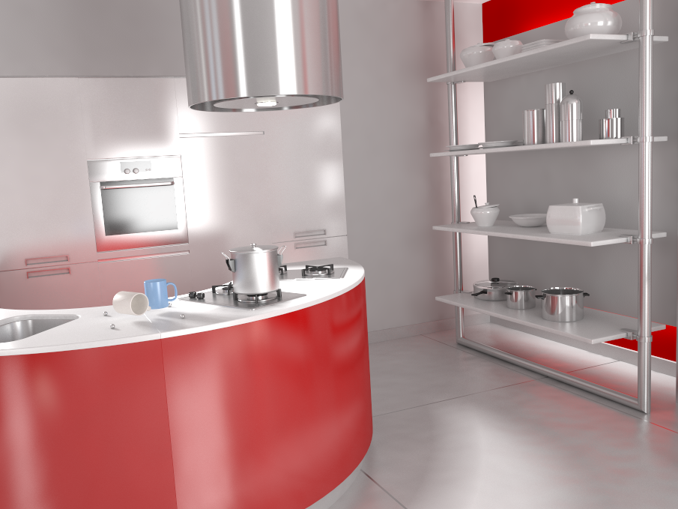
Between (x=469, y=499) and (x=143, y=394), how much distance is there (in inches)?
55.6

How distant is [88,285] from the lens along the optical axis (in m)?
4.29

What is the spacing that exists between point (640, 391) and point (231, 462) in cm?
230

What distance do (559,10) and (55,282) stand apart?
3824 millimetres

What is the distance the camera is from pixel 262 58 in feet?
8.03

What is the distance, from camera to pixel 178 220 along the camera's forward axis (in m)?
4.49

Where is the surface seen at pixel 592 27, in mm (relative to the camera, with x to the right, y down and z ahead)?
(1315, -1179, 3484)

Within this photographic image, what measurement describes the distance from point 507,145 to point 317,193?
4.75ft

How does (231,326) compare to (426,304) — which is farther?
(426,304)

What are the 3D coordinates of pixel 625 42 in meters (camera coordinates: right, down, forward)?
(1.44, -1.07, 3.38)

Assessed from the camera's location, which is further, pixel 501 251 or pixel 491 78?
pixel 501 251

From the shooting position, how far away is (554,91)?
3689mm

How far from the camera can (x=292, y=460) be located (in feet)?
8.06

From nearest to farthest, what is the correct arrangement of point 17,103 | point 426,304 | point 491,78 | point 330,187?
point 17,103 → point 491,78 → point 330,187 → point 426,304

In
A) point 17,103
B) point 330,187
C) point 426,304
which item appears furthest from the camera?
point 426,304

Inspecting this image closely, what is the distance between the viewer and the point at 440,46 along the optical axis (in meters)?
5.22

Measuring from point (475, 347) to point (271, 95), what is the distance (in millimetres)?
2824

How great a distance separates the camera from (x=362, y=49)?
494 centimetres

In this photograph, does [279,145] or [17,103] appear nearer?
[17,103]

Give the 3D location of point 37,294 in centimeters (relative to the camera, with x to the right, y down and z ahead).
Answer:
(-191, 26, 416)

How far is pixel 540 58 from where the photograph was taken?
3792 mm

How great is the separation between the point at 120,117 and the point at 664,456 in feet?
11.9

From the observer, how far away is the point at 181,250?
4.52 metres
